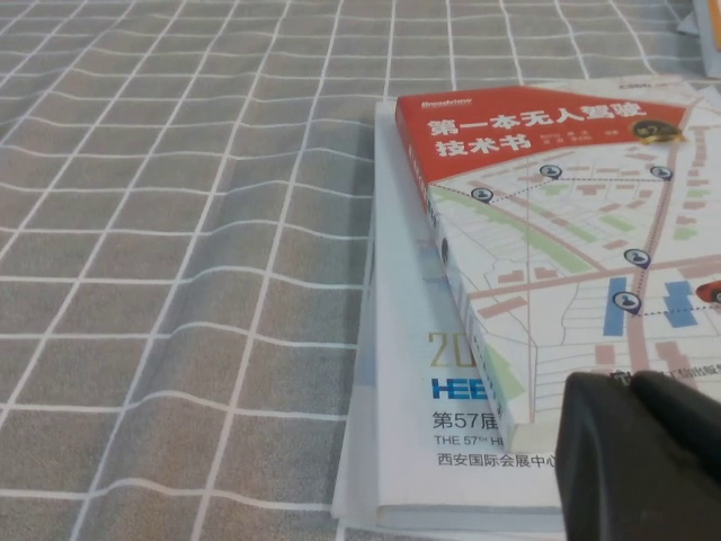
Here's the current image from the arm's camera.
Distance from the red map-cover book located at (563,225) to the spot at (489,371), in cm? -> 9.0 cm
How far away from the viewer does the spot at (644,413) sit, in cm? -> 9.8 cm
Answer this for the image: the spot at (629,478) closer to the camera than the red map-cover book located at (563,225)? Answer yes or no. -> yes
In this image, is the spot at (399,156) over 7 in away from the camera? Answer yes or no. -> yes
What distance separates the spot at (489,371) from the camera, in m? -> 0.247 m
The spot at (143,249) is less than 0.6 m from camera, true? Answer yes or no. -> yes
